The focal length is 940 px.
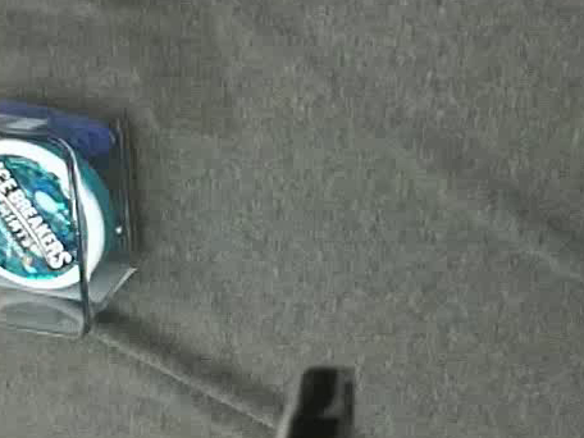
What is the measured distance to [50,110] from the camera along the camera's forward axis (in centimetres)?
50.3

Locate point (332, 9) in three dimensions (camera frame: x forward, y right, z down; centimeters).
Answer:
(44.8, 2.0, -9.6)

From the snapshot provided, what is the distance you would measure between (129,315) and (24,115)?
0.122 metres

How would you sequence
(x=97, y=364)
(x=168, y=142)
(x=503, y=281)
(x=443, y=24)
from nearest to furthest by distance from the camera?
(x=443, y=24)
(x=503, y=281)
(x=168, y=142)
(x=97, y=364)

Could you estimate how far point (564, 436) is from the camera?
0.490 metres

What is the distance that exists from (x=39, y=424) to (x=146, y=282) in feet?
0.444

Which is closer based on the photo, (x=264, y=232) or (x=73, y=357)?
(x=264, y=232)

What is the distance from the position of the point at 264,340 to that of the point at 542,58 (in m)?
0.216

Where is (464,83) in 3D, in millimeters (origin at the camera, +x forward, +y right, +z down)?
(441, 81, -63)

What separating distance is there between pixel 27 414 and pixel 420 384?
251 mm

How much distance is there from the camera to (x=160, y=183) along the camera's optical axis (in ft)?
1.676

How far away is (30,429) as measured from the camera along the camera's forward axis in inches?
23.81

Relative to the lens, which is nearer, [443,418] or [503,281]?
[503,281]

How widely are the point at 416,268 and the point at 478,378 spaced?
0.234 ft

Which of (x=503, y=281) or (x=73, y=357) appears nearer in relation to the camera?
(x=503, y=281)

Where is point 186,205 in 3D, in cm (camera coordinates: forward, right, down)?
(51.0, -5.4, -0.6)

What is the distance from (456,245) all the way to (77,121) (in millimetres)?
197

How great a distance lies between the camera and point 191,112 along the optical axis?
0.490m

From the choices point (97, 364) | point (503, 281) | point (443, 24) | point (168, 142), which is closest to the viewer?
point (443, 24)

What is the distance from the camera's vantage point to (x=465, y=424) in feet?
1.665

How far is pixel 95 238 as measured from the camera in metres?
0.480

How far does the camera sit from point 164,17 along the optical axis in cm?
47.7

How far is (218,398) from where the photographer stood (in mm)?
550
